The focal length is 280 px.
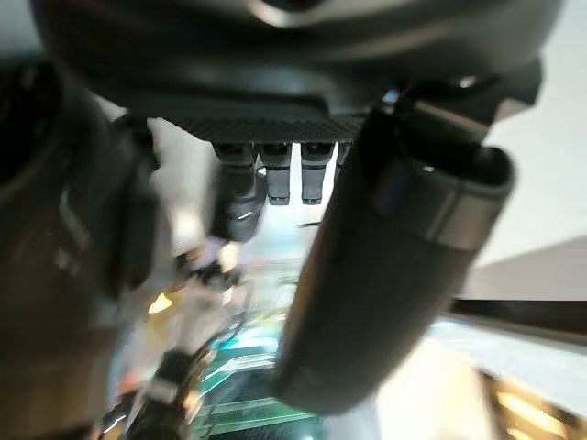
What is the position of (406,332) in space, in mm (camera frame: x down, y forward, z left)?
(26, 72, -26)

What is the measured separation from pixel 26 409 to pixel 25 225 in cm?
9.1

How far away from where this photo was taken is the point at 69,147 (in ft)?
0.471

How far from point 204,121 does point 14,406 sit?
0.168 meters

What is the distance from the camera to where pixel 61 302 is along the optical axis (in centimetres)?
15.0

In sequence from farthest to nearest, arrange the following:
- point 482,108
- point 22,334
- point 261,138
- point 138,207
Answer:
point 138,207 → point 22,334 → point 261,138 → point 482,108

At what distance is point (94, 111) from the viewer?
15.7 cm

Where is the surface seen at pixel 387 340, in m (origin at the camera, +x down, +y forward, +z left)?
(0.028, 0.072, -0.021)

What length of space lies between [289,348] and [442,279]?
56 millimetres

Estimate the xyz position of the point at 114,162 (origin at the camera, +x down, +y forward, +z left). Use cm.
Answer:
(-4.2, 16.9, 11.5)

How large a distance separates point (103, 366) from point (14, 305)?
0.227 ft

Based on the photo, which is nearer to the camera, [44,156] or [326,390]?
[326,390]

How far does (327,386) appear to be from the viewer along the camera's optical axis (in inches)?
3.52

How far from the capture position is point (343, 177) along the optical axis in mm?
62

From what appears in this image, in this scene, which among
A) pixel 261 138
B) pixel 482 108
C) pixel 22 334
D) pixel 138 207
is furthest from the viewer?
pixel 138 207

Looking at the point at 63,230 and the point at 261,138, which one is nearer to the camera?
the point at 261,138

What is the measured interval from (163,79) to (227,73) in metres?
0.014

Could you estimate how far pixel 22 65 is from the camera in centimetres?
15.6

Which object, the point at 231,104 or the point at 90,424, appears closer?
the point at 231,104

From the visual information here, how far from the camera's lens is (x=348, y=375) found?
8.2cm

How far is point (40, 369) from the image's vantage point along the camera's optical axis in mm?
143

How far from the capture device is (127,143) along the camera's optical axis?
0.185 m
